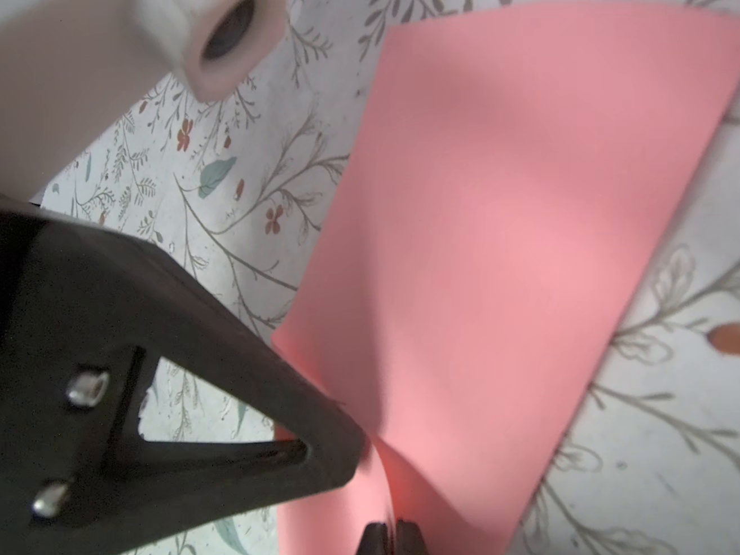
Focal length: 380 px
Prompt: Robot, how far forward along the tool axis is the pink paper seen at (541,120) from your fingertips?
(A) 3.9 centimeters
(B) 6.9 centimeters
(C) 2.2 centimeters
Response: (A) 3.9 centimeters

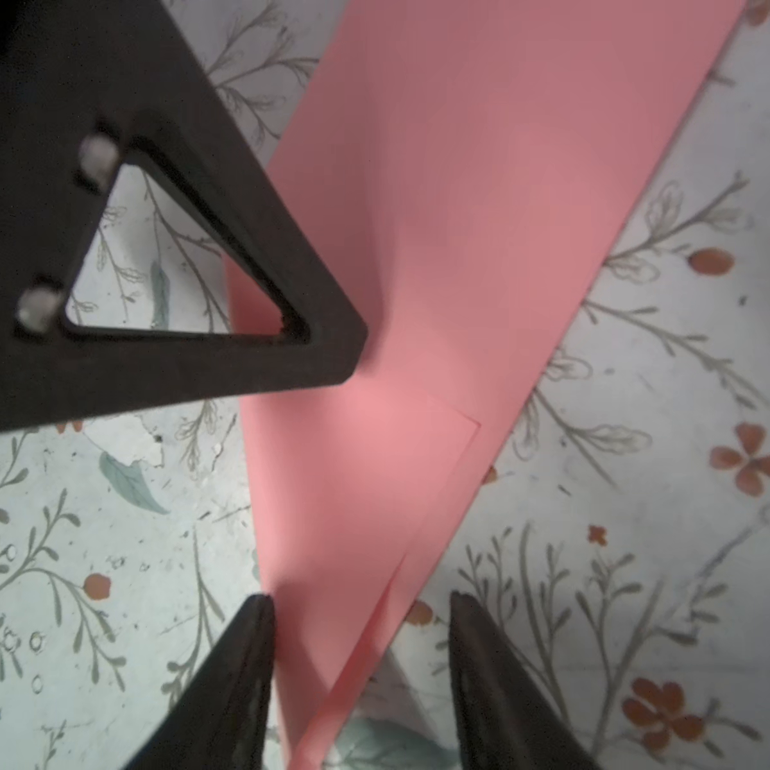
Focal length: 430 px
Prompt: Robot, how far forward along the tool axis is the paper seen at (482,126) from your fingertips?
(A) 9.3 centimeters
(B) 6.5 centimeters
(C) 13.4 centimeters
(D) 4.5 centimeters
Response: (B) 6.5 centimeters

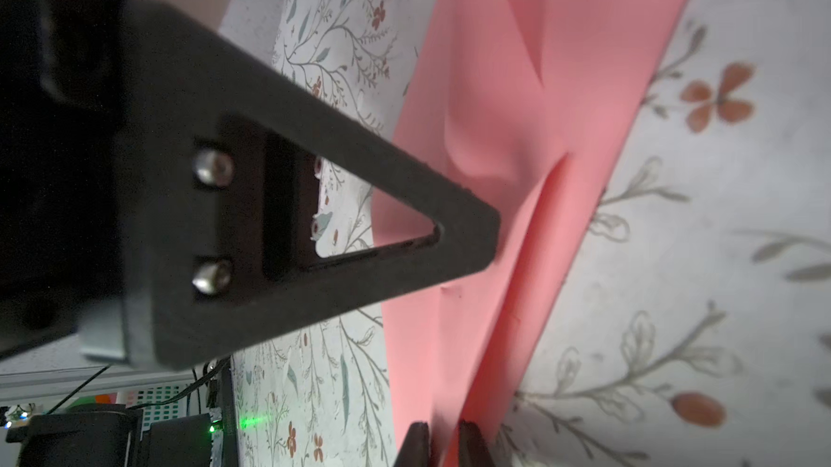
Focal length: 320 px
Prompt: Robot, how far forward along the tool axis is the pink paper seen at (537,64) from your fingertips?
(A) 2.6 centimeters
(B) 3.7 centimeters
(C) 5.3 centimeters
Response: (B) 3.7 centimeters

